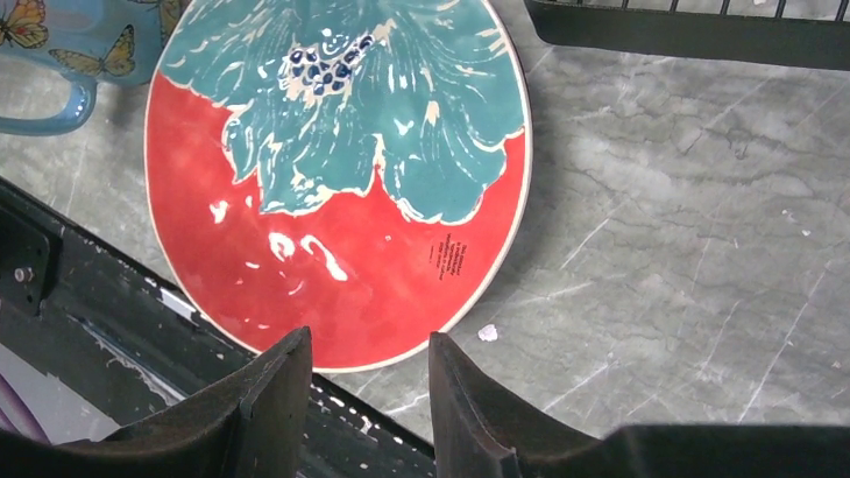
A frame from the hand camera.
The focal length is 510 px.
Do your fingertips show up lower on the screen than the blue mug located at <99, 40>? yes
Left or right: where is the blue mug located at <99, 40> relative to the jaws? left
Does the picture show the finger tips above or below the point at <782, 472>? above
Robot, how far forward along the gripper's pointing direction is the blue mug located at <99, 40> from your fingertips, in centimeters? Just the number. 18.9
